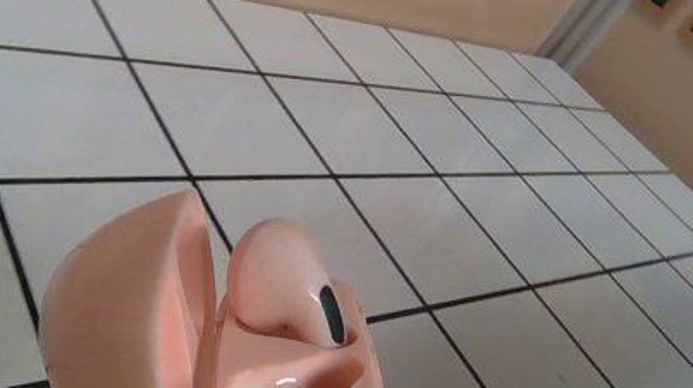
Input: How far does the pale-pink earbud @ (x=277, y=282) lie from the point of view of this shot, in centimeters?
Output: about 8.6 centimeters
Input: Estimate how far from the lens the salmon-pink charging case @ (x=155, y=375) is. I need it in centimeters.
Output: about 6.3 centimeters
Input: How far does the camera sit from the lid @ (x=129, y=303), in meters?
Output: about 0.067 meters
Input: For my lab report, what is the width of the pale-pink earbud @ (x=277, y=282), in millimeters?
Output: about 13 millimeters
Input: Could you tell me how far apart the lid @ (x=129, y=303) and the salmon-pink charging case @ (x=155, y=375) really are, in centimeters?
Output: about 0.8 centimeters
